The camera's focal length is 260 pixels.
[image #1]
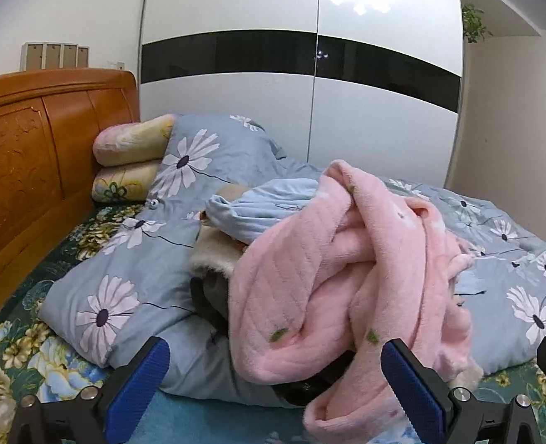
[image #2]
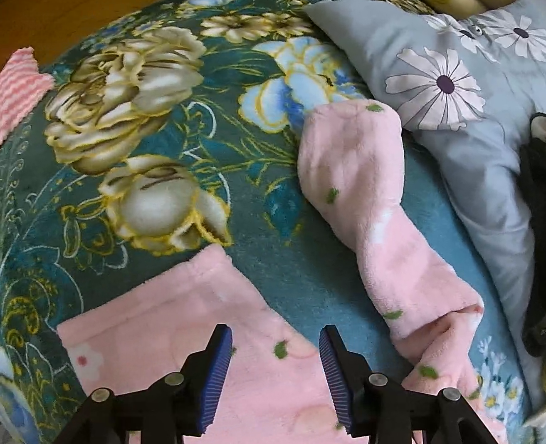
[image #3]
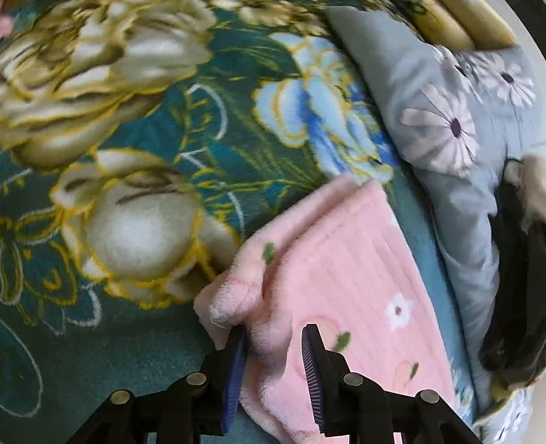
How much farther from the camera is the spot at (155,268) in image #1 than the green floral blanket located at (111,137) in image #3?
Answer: 24.8 cm
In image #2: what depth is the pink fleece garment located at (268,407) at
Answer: 16.2 cm
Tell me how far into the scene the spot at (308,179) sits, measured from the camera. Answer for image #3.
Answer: 17.9 cm
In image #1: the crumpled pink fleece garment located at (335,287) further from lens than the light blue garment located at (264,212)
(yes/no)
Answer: no
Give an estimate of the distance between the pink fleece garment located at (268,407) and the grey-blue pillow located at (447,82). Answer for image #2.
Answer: 36.8 cm
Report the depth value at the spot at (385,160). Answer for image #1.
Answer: 146.9 cm
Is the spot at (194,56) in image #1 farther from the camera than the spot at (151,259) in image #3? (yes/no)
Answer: yes
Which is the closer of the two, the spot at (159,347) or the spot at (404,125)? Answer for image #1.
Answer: the spot at (159,347)
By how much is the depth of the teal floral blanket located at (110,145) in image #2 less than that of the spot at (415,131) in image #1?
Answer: 118.0 cm
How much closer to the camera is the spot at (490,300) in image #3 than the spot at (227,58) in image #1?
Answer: 94.6 cm
